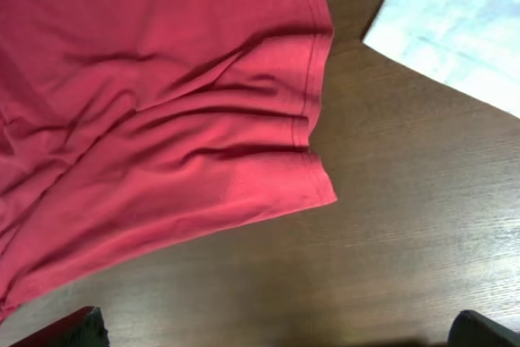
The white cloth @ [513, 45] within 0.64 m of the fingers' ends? yes
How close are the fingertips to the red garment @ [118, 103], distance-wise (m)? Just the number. 0.337
